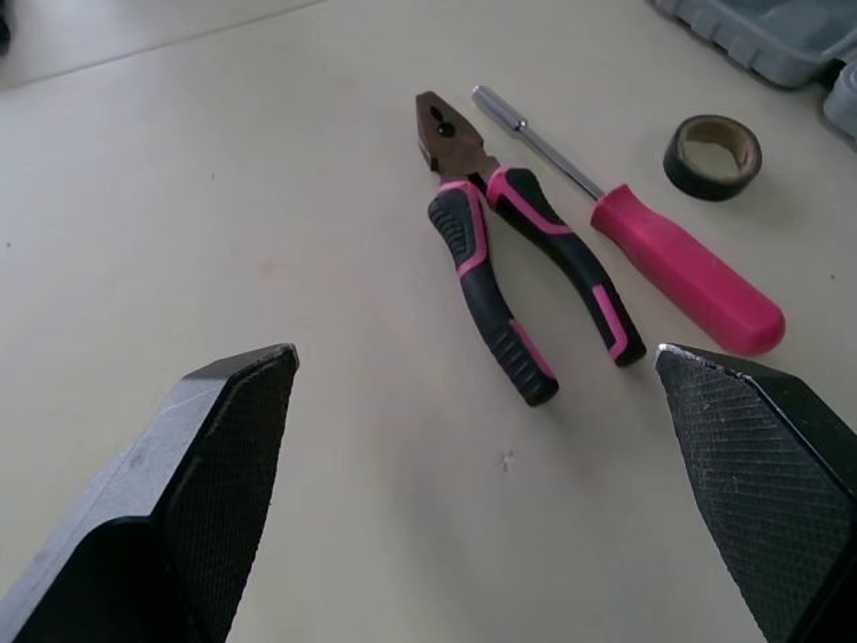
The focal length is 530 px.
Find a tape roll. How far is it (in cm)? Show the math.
Location: (698, 177)
Edge pixels: (673, 138), (753, 178)
Apparent span = √((753 - 673)² + (178 - 138)²) = 89 px
Actual span ≈ 3.9 cm
Depth = focal length × actual span / apparent span = 530 × 3.9 / 89 = 23.2 cm
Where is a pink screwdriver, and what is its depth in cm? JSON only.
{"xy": [684, 268], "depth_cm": 20.6}
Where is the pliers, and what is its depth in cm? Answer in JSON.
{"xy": [462, 174], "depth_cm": 23.4}
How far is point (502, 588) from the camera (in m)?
0.167
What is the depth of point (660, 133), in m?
0.259
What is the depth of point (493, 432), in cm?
19.1
